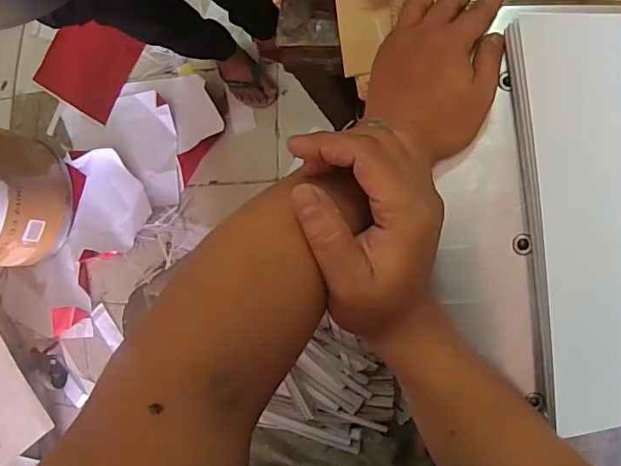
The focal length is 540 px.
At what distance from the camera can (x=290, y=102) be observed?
4.025 feet

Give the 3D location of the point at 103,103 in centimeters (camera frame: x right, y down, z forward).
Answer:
(-55.4, -31.2, 129.5)

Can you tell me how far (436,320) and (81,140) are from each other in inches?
47.80

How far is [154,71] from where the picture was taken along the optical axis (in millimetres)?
1263

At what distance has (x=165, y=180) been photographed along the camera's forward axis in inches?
48.92

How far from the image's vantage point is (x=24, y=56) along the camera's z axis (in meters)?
1.313

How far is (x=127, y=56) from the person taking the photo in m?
1.303

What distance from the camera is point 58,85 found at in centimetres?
131.8

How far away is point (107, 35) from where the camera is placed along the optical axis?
130.5 cm

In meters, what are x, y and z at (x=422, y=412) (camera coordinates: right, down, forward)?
(0.070, 0.121, 0.338)

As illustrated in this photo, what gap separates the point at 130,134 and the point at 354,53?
3.015 ft

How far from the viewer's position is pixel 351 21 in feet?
1.657

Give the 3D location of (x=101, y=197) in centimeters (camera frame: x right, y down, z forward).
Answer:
(-53.0, -7.3, 126.8)

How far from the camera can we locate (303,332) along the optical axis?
0.304 meters

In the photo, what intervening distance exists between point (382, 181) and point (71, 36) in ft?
4.394
